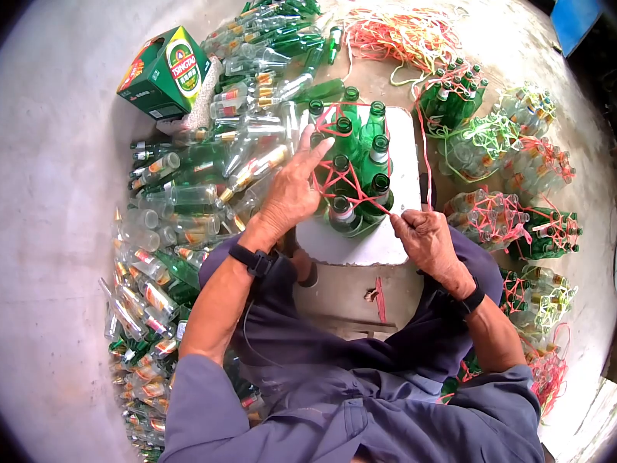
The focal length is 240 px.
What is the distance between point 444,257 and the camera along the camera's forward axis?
0.914ft

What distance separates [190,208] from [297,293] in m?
0.504

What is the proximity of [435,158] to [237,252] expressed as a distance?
0.780 m

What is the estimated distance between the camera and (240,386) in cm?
75.8

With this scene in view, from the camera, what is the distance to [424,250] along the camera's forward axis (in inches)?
11.42

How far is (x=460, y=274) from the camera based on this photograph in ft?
0.889

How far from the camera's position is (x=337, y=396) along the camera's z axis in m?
0.328

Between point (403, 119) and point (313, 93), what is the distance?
436 mm

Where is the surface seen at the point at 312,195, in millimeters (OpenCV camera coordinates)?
(6, -54, 355)

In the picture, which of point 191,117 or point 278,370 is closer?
point 278,370

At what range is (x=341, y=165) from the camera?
354mm

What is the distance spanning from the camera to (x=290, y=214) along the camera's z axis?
340mm

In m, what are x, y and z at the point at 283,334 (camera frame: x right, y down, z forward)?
(-0.047, 0.190, 0.411)

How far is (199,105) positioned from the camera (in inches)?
33.24

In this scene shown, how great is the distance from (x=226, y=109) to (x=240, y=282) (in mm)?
724

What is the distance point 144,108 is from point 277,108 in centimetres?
58.5

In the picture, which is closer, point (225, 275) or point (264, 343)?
point (225, 275)

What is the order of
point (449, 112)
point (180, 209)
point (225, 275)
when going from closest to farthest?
point (225, 275) → point (449, 112) → point (180, 209)

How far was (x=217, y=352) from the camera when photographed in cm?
29.2

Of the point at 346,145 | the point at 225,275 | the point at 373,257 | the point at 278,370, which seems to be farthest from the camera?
the point at 373,257

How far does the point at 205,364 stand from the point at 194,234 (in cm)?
63.4

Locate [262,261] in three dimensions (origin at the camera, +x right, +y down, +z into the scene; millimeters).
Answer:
(-66, 43, 335)

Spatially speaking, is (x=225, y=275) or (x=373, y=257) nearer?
(x=225, y=275)
